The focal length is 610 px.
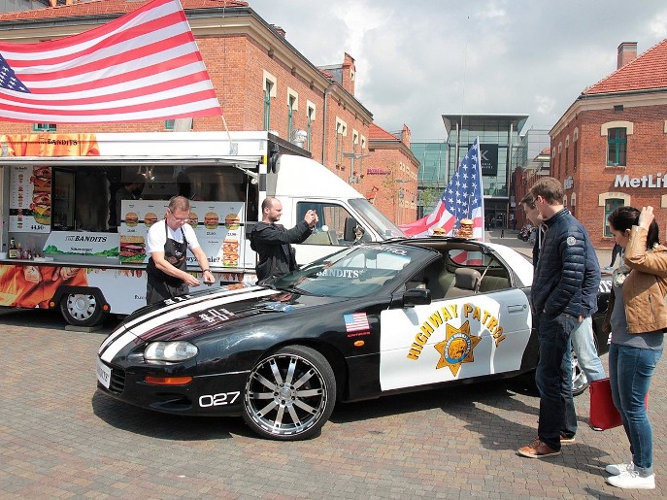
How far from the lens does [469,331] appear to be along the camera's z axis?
530 centimetres

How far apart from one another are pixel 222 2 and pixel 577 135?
25.6 m

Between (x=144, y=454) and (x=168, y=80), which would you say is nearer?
(x=144, y=454)

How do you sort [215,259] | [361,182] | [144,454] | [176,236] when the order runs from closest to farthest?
1. [144,454]
2. [176,236]
3. [215,259]
4. [361,182]

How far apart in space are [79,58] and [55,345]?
4.15 metres

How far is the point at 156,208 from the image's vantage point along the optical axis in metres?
8.79

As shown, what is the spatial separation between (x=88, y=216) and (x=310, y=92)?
706 inches

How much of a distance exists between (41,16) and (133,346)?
21.9m

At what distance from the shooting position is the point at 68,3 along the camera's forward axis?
34.4m

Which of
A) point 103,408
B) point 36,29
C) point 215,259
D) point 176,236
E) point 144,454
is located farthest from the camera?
point 36,29

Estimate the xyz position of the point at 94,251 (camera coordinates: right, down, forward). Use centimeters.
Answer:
(-352, 3, 897)

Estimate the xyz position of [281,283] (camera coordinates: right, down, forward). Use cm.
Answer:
(-50, 32, 586)

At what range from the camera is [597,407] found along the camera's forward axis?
425 centimetres

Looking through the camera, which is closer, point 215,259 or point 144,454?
point 144,454

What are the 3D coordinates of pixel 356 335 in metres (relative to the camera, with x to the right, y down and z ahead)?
(0.18, 0.67, 4.79)

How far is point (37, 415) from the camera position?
5026 mm

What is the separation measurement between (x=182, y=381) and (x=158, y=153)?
16.3ft

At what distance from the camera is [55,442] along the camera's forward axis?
4440 millimetres

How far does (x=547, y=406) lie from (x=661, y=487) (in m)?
0.83

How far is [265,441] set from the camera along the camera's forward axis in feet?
15.0

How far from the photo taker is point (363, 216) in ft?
28.1

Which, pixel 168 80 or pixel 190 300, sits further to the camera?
pixel 168 80

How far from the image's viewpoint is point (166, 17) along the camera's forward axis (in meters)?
8.33
